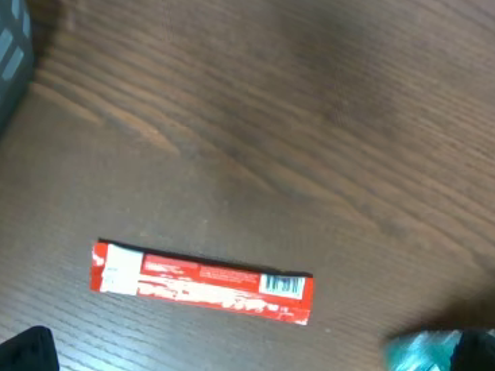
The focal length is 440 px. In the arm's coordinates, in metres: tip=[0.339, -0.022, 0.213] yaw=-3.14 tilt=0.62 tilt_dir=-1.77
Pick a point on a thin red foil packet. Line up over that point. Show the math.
Thin red foil packet: pixel (250, 290)
Going straight down, the gripper lands at: (203, 291)
Gap right in the picture: about 0.033 m
Gap up in the picture: about 0.001 m
Picture right, in the arm's axes = (cos(yaw), sin(yaw)) = (cos(-3.14), sin(-3.14)) = (-1.000, -0.002)
Picture up, in the arm's axes = (-sin(yaw), cos(yaw)) = (0.002, -1.000)
Move = gap right * picture right + gap up * picture up = 0.033 * (-1.000, -0.002) + 0.001 * (0.002, -1.000) = (-0.033, -0.001) m
Target = tip + move = (0.339, -0.022) + (-0.033, -0.001) = (0.306, -0.023) m
Length of the move = sqrt((-0.033)^2 + (-0.001)^2) = 0.033 m
Lined up to begin with (within 0.02 m)? 0.033 >= 0.02, so no
